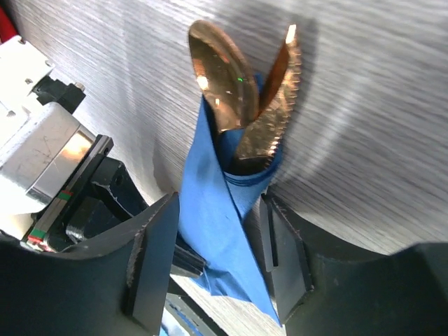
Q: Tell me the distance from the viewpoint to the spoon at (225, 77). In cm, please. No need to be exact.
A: 11 cm
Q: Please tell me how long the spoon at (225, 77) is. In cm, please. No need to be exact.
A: 5 cm
